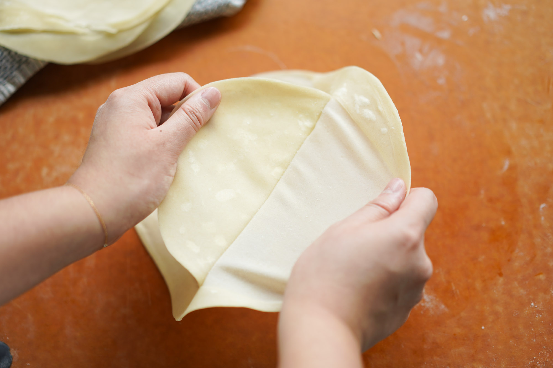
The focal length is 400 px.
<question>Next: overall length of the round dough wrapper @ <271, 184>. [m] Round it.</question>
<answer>~0.23 metres.</answer>
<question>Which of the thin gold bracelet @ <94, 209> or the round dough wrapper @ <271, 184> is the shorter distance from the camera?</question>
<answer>The thin gold bracelet.</answer>
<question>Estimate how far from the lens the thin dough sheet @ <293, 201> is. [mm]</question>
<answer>~308 millimetres.</answer>
